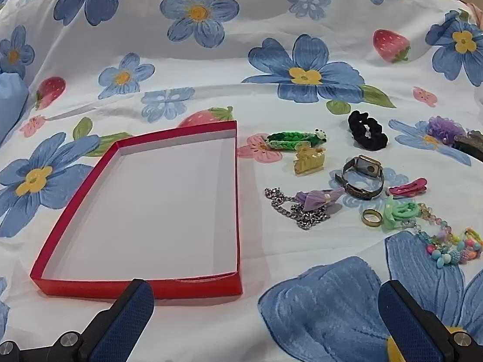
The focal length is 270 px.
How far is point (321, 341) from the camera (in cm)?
17.0
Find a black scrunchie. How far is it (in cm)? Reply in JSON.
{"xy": [367, 131], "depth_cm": 39.7}
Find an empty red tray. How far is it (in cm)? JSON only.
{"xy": [155, 217], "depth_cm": 28.4}
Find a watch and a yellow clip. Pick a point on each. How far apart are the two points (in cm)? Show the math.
Watch: pixel (361, 176), depth ≈ 33.0 cm
Yellow clip: pixel (308, 161), depth ≈ 33.1 cm
Gap in the image plane ≈ 7.3 cm
Depth gap = 33.1 − 33.0 = 0.1 cm
Distance = √(gap in the image plane² + depth gap²) = √(7.3² + 0.1²) = 7.3 cm
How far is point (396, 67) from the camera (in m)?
0.597
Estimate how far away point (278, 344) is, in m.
0.165
